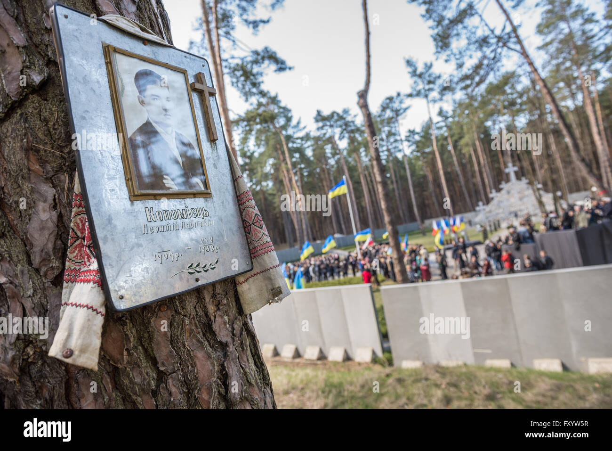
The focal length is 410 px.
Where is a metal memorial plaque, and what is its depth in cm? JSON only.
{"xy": [148, 161], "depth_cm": 47.2}
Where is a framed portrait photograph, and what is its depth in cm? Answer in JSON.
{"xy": [155, 127], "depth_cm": 48.4}
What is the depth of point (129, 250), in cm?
44.2
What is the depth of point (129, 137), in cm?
46.3
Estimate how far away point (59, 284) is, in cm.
45.7
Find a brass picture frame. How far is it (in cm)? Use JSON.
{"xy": [125, 138], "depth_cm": 45.9}
